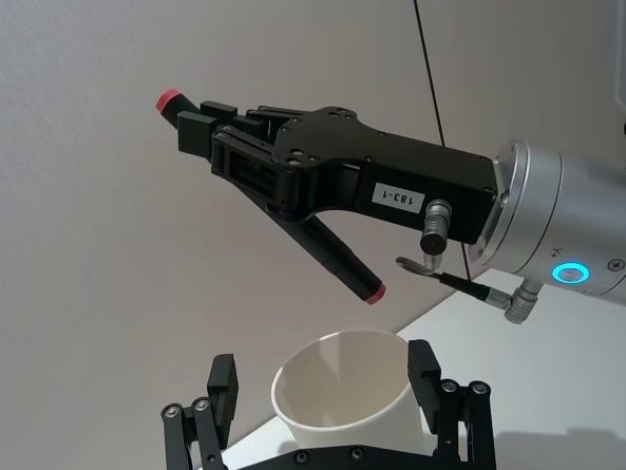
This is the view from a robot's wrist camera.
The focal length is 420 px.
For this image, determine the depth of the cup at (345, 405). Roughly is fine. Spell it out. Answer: Eleven inches
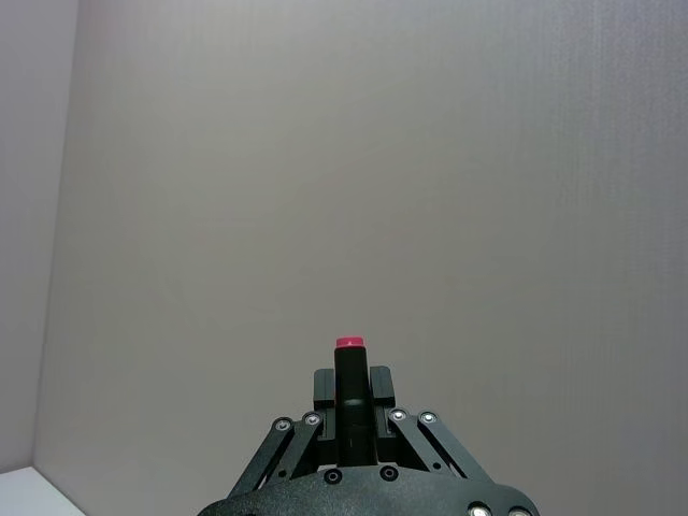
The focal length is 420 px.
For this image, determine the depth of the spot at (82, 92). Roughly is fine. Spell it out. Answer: Twenty-four inches
